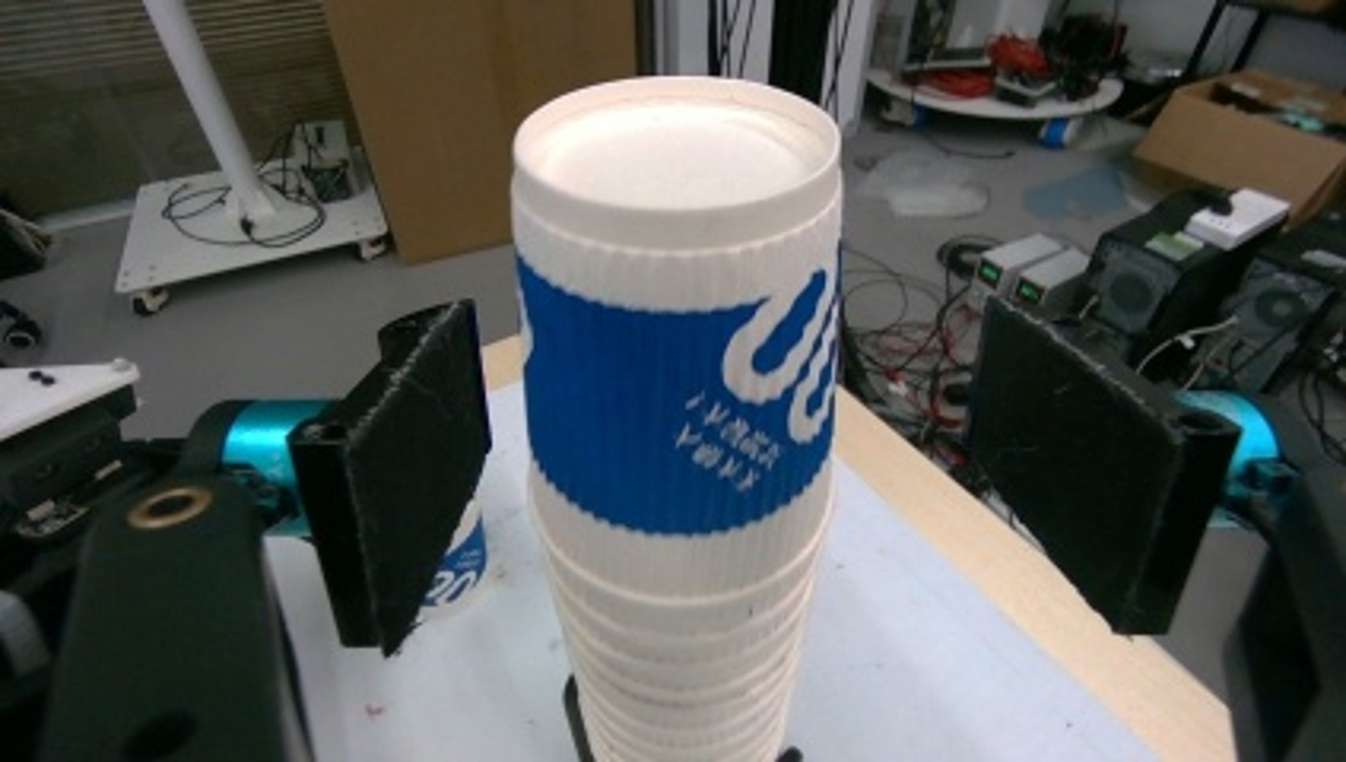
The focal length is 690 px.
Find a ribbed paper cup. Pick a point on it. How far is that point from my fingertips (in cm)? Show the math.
Where the fingertips would meet: pixel (727, 420), depth: about 11.2 cm
Ribbed paper cup: pixel (674, 192), depth: about 10.8 cm
Forward = object depth - fingertip depth = 10.8 - 11.2 = -0.4 cm
Right of the fingertips: about -0.9 cm
Down from the fingertips: about -3.6 cm
Total distance = sqrt(forward^2 + right^2 + down^2) = sqrt((-0.4)^2 + (-0.9)^2 + (-3.6)^2) = 3.7 cm
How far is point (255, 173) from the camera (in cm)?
190.3
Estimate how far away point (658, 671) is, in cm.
17.1
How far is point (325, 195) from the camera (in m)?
2.021
